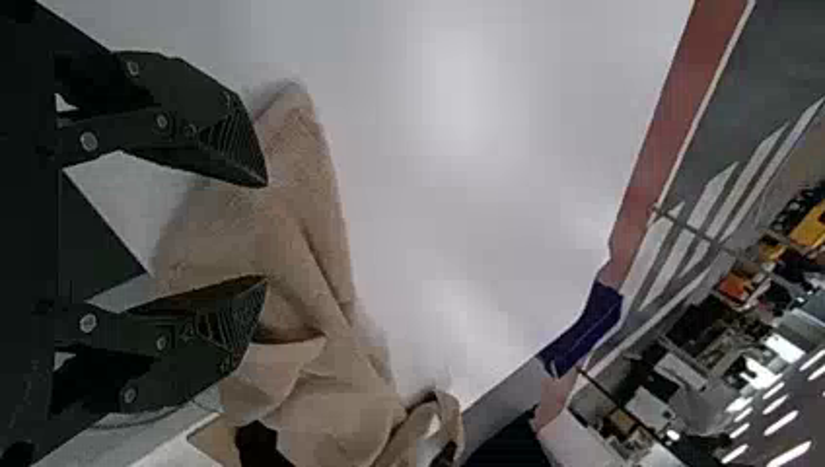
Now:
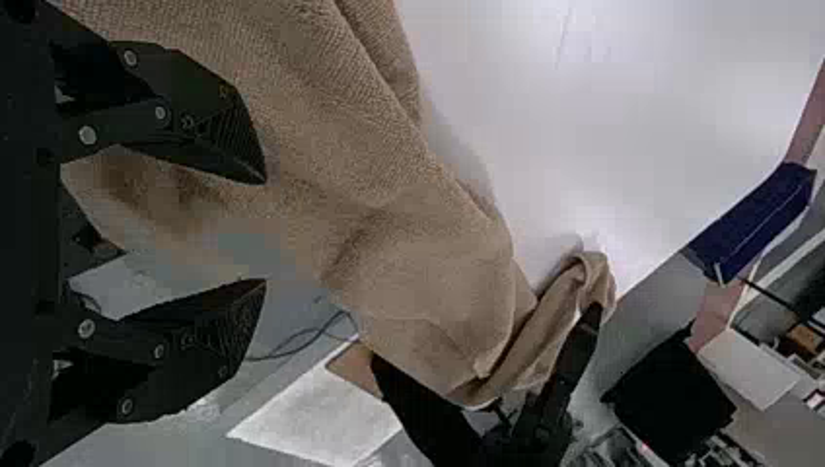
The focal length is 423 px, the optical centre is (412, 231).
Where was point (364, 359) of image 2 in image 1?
[231, 436]
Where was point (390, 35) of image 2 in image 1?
[343, 282]
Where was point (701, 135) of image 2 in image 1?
[525, 305]
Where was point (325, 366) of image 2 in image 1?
[187, 438]
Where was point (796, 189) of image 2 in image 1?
[612, 306]
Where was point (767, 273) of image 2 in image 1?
[596, 364]
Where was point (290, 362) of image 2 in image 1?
[147, 432]
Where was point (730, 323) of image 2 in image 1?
[567, 406]
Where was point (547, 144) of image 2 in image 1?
[425, 320]
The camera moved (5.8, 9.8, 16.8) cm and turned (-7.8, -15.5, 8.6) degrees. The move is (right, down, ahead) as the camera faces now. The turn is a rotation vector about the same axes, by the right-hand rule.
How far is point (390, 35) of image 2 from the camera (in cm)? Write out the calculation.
Match in image 1: (343, 282)
Lens distortion: small
Corrected for the turn = (343, 282) rotated by (7.8, 15.5, -8.6) degrees = (462, 225)
Disparity in y = 225 - 35 = 190 px
Pixels from centre = 225 - 231 = -6 px
Depth = (focal length * move down - pixels from centre * move ahead) / disparity = (423 * 9.8 - (-6) * 16.8) / 190 = (4145.4 - (-100.8)) / 190 = 4246.2 / 190 = 22.3 cm
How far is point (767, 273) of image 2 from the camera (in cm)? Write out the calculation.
Match in image 1: (596, 364)
Lens distortion: small
Corrected for the turn = (596, 364) rotated by (7.8, 15.5, -8.6) degrees = (763, 279)
Disparity in y = 279 - 273 = 6 px, too small to triangulate
Depth ≈ 489.9 cm
